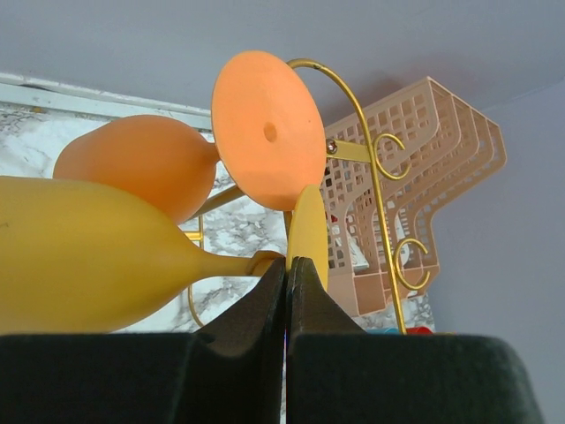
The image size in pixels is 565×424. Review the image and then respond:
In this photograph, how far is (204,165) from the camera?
0.235 metres

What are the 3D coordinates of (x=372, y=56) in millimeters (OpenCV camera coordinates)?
(125, -214, 517)

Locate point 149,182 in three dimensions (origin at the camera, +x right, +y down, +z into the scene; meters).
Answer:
(-0.072, -0.016, 0.215)

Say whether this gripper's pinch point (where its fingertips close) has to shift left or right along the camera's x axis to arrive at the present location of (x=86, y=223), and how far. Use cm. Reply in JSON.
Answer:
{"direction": "left", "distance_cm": 7.5}

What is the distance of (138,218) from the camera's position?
153 mm

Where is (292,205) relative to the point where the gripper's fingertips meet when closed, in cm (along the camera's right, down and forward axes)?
(0.2, -2.4, 2.7)

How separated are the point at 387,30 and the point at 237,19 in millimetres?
186

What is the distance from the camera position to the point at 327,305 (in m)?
0.093

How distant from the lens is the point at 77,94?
472mm

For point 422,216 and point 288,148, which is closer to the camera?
point 288,148

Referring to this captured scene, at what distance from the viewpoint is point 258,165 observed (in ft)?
0.536

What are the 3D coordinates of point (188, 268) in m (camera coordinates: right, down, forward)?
(-0.039, 0.024, 0.161)

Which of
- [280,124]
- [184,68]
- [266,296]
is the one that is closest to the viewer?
[266,296]

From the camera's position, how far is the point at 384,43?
19.17 inches

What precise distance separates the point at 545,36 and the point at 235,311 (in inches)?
26.35

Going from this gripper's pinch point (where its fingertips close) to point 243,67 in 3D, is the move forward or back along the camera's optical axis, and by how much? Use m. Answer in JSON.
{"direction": "forward", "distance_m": 0.019}

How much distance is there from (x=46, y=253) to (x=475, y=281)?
95.8cm

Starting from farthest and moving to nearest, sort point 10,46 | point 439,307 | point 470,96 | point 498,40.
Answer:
point 439,307 → point 470,96 → point 498,40 → point 10,46

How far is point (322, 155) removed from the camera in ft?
0.659

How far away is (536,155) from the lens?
79.6 centimetres

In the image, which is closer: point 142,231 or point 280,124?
point 142,231

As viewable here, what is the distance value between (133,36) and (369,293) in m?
0.501

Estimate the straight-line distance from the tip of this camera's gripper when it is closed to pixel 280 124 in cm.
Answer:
6.8

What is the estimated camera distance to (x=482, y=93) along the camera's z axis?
2.447ft

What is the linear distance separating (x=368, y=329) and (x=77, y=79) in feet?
2.044

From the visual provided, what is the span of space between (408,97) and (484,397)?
1.887 ft
